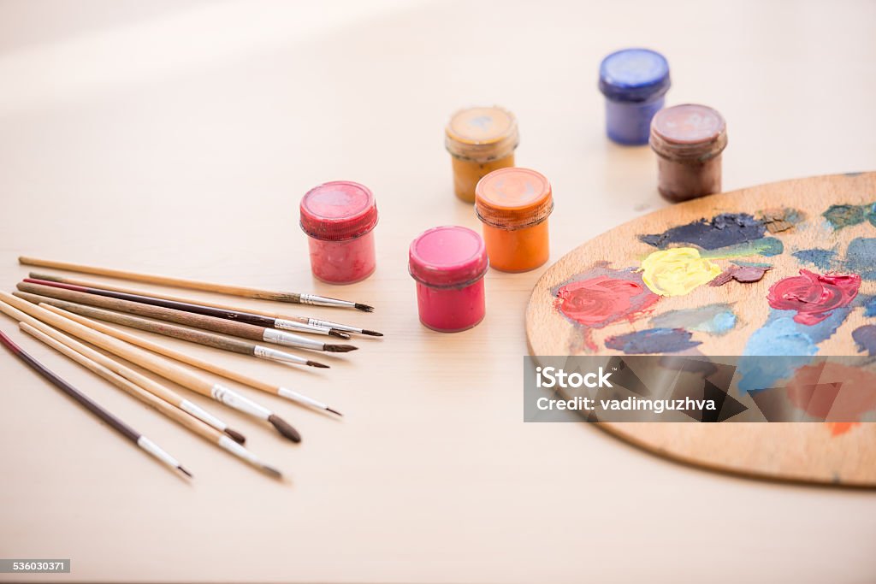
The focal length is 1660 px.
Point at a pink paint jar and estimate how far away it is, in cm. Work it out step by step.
Position in the image: (449, 278)
Edge pixels: (445, 227), (452, 332)
Size in pixels = sqrt((452 - 445)^2 + (332 - 227)^2) = 105 px
Real size: about 4.6 cm
Depth = focal length * real size / size in pixels = 1660 * 4.6 / 105 = 72.7 cm
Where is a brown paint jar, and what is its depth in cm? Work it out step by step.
Position in the image: (688, 150)
Edge pixels: (687, 199), (689, 103)
Size in pixels = sqrt((689 - 687)^2 + (199 - 103)^2) = 96 px
Real size: about 4.5 cm
Depth = focal length * real size / size in pixels = 1660 * 4.5 / 96 = 77.8 cm
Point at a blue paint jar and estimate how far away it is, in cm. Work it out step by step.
Position in the image: (632, 93)
Edge pixels: (624, 144), (639, 49)
Size in pixels = sqrt((639 - 624)^2 + (144 - 49)^2) = 96 px
Real size: about 4.8 cm
Depth = focal length * real size / size in pixels = 1660 * 4.8 / 96 = 83.0 cm
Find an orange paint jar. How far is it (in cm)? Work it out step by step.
Position in the image: (515, 218)
Edge pixels: (510, 168), (519, 270)
Size in pixels = sqrt((519 - 510)^2 + (270 - 168)^2) = 102 px
Real size: about 4.7 cm
Depth = focal length * real size / size in pixels = 1660 * 4.7 / 102 = 76.5 cm
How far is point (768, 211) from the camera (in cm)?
76.4
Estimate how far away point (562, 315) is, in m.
0.722
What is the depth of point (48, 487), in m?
0.672
